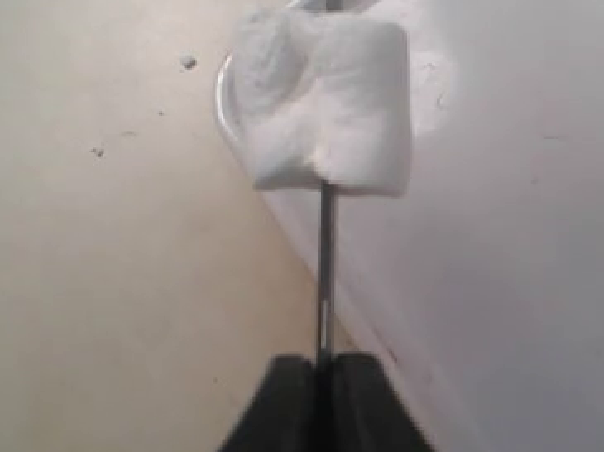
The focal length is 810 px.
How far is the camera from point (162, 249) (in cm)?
31.7

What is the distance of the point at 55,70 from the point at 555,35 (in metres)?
0.21

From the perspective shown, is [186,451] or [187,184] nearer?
[186,451]

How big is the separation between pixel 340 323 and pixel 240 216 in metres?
0.06

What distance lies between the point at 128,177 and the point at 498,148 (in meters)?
0.15

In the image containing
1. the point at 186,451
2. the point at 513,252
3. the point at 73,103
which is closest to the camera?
the point at 513,252

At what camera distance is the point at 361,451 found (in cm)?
8.9

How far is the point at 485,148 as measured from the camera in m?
0.28

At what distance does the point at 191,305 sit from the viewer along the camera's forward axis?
308 millimetres

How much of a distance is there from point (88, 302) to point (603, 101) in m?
0.20

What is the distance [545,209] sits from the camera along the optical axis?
0.27m

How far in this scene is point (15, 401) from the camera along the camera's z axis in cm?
32.0

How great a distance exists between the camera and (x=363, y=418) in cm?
9.6

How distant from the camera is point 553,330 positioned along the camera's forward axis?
26.3cm

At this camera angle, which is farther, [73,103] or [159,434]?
[73,103]

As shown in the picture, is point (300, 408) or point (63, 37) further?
point (63, 37)

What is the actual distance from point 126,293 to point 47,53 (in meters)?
0.12

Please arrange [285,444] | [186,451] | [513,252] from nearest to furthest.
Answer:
[285,444] → [513,252] → [186,451]

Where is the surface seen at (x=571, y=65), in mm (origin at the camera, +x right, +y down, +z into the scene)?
(95, -56, 283)

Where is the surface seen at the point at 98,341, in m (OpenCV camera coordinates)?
(-0.077, 0.044, 0.316)

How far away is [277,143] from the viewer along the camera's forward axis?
102 millimetres

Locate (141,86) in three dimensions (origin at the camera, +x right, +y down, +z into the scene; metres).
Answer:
(-0.067, -0.058, 0.340)

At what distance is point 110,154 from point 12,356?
0.09 metres
